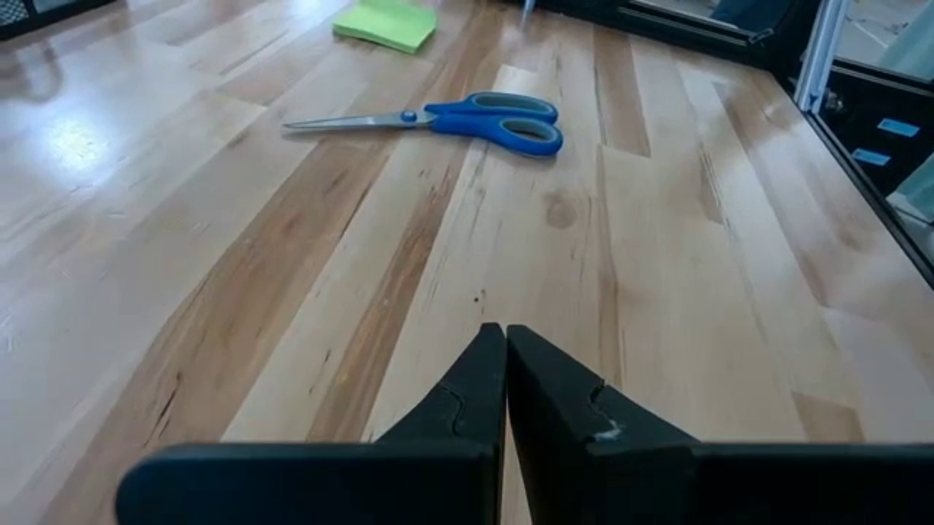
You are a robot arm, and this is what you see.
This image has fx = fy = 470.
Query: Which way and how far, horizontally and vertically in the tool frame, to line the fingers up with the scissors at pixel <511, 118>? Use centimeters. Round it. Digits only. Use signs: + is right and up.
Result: [2, 4]
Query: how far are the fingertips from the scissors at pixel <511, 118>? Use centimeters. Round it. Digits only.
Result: 26
